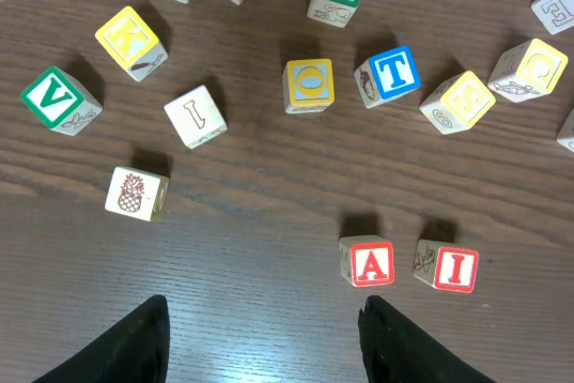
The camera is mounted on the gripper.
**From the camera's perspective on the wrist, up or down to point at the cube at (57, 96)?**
Up, toward the cube at (57, 96).

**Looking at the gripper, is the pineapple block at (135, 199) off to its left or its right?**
It's left for the pineapple block at (135, 199).

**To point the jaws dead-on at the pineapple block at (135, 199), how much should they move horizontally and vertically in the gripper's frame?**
It's 8.2 centimetres left and 3.1 centimetres down in the gripper's frame.

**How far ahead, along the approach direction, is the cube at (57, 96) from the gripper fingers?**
Estimated 15.2 centimetres.

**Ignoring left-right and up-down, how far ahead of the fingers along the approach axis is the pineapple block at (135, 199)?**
12.9 centimetres forward.

